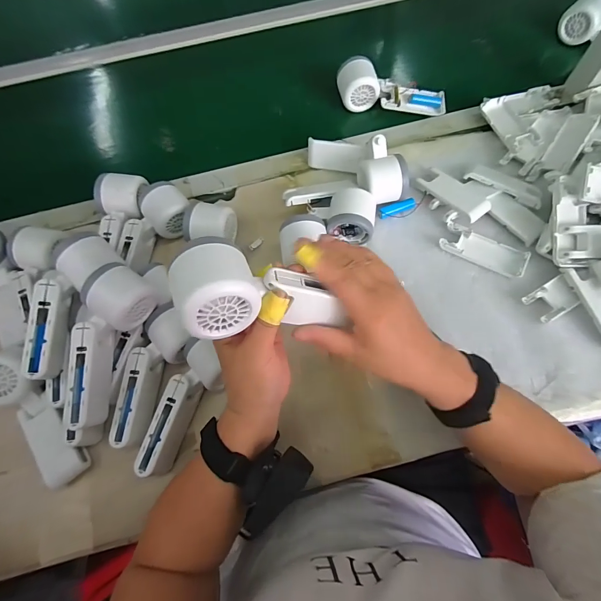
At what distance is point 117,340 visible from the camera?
0.39m

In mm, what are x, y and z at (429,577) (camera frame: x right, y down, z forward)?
(96, 207, 261)

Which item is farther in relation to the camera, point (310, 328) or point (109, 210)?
point (109, 210)

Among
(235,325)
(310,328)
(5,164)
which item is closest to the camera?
(235,325)

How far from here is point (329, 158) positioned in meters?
0.49

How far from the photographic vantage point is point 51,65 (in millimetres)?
874

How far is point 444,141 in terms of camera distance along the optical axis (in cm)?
51.1

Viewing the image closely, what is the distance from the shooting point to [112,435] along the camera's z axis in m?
0.36

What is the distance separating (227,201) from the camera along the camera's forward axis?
50.3cm

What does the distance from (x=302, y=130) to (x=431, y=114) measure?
209 mm

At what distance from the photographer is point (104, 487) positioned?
0.38 metres

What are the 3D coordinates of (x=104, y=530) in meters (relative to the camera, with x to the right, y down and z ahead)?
(-0.202, 0.237, 0.361)

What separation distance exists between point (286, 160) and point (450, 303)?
1.015 ft

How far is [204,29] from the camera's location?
62.7cm

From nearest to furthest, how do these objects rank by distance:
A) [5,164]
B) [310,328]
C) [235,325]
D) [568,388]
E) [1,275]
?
[235,325]
[310,328]
[568,388]
[1,275]
[5,164]

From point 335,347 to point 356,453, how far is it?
0.522 ft

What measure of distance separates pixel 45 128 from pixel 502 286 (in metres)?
1.20

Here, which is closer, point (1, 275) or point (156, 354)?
point (156, 354)

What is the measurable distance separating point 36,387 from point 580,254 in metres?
0.63

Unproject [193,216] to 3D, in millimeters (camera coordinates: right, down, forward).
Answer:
(-133, -105, 435)

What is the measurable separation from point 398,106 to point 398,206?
0.17 m

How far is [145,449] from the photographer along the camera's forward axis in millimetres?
354
